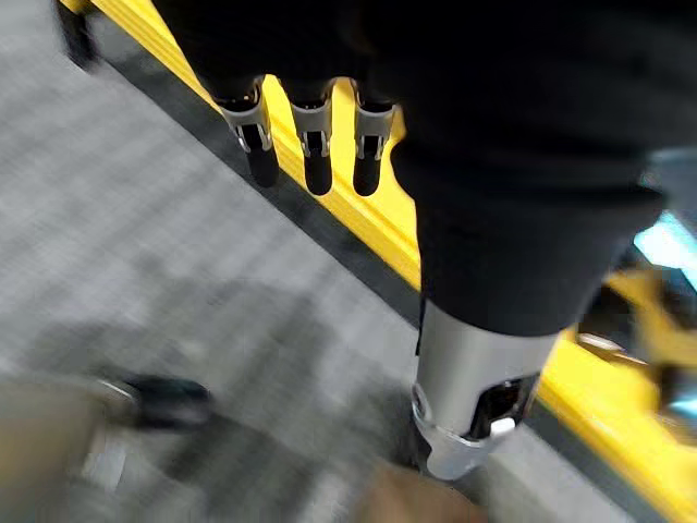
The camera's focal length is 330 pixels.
> Identify whichever of the surface at (x=222, y=389) and the surface at (x=216, y=67) lies farther from the camera.
a) the surface at (x=222, y=389)
b) the surface at (x=216, y=67)
a
> Estimate the true distance between the surface at (x=574, y=474) and the surface at (x=172, y=289).
a) 0.748 m
b) 1.623 m
a
> Camera-to-surface at (x=639, y=387) range?
a) 0.237 m
b) 0.424 m
b
> Between the surface at (x=574, y=474) and the surface at (x=205, y=432), which is nearer the lens?
a) the surface at (x=574, y=474)
b) the surface at (x=205, y=432)
b
> How far are the surface at (x=205, y=432) and the surface at (x=216, y=67) from each other?
a) 1.786 m
b) 0.466 m
c) 0.238 m
d) 0.912 m
b
> Measure how far the surface at (x=222, y=389) and the surface at (x=173, y=402) are from each other.
a) 0.060 m
b) 0.108 m
a
> the depth at the surface at (x=172, y=289)?
a) 0.280 m
b) 0.491 m
c) 0.863 m
d) 1.515 m
b
